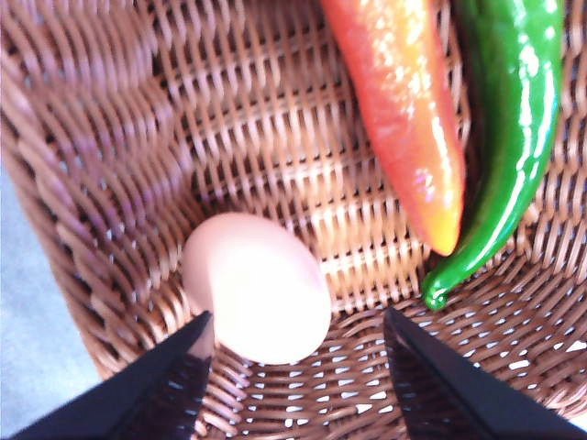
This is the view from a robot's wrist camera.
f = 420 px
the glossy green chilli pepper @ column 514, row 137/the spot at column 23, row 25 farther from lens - The glossy green chilli pepper @ column 514, row 137
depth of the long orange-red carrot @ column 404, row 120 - 14.2 cm
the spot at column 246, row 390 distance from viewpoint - 17.1 cm
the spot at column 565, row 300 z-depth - 17.5 cm
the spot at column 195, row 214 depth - 16.3 cm
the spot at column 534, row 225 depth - 18.7 cm
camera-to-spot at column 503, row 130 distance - 15.2 cm
